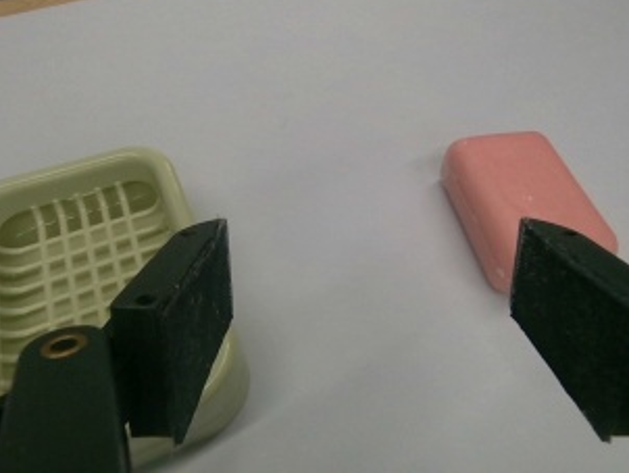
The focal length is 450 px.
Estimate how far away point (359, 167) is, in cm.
24.2
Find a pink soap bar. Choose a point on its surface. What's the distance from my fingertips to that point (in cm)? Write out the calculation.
Where the fingertips would meet: pixel (363, 253), depth ≈ 11.4 cm
Pink soap bar: pixel (507, 178), depth ≈ 20.3 cm
Forward = object depth - fingertip depth = 20.3 - 11.4 = 8.9 cm
Right of the fingertips ≈ 7.2 cm
Down from the fingertips ≈ -2.8 cm
Straight-line distance = sqrt(forward^2 + right^2 + down^2) = sqrt(8.9^2 + 7.2^2 + (-2.8)^2) = 11.8 cm
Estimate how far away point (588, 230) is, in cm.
18.7
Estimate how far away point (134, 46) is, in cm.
30.0
